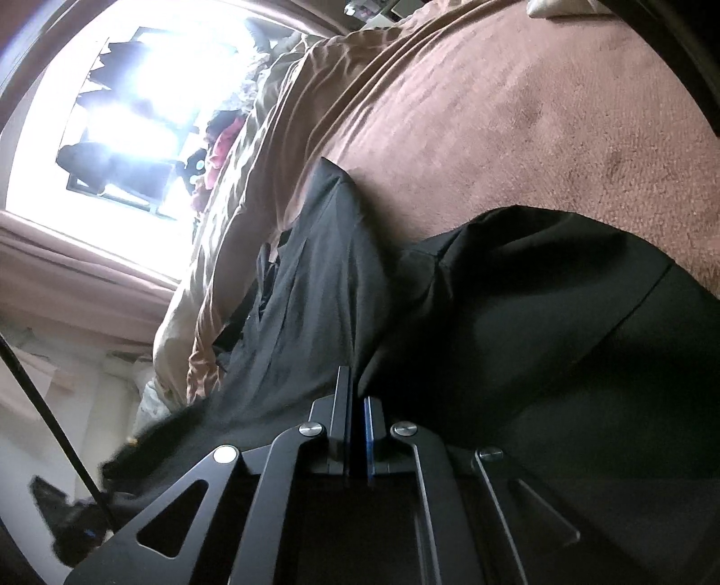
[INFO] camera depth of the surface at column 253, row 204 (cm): 50.8
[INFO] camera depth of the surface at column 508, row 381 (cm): 10.1
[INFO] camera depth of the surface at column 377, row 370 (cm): 11.8
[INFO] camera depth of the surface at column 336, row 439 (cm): 7.8
